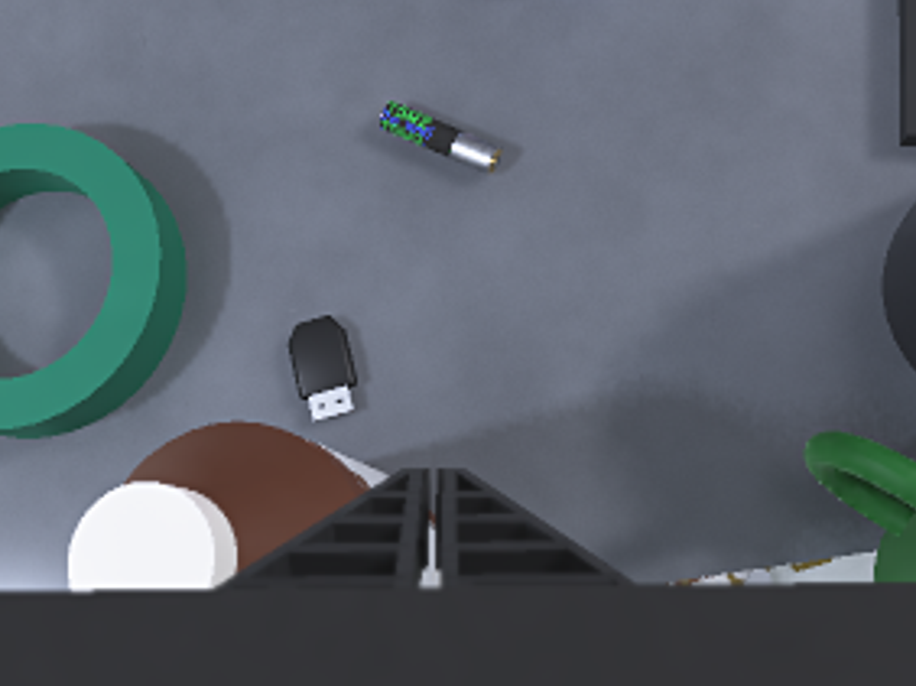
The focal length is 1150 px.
[request] Gripper-to-point at (488, 30) alignment offset, please. Reply in plain English.
[reply] Lining up the fingers on the point at (488, 30) means moving them 2 centimetres right and 4 centimetres up.
[request] my fingertips and the plug, less than 40 centimetres apart? (Y/N)
[reply] Y.
[request] How far ahead of the fingertips is the battery, measured along the gripper's pointing direction? Reply in plain English.
[reply] The fingertips would draw even with the battery after a forward move of 25 centimetres.
[request] how much further does the gripper need to advance to be level with the point at (488, 30)
Reply in plain English.
[reply] For the fingertips to be even with the point at (488, 30), the arm must advance 28 centimetres.
